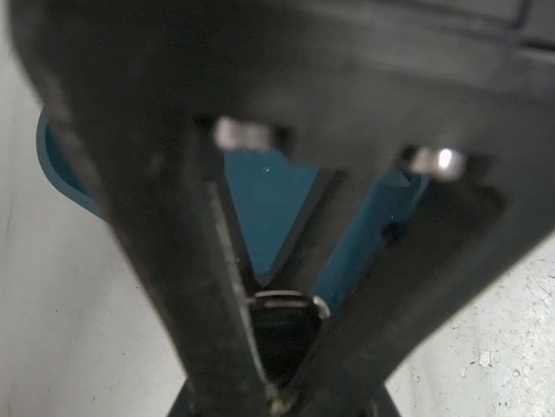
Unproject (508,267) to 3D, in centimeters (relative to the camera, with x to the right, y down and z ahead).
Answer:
(3.0, 0.7, 5.4)

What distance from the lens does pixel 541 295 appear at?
0.262m

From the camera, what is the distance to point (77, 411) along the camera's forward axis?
0.252 metres

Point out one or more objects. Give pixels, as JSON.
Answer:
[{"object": "key", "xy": [283, 331]}]

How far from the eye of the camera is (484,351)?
0.837 feet

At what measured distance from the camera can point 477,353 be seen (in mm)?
255

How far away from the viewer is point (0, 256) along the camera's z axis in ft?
0.910

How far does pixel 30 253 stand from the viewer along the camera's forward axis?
10.92 inches

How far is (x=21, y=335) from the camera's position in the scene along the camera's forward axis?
26.4 cm

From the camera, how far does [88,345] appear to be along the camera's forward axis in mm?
262
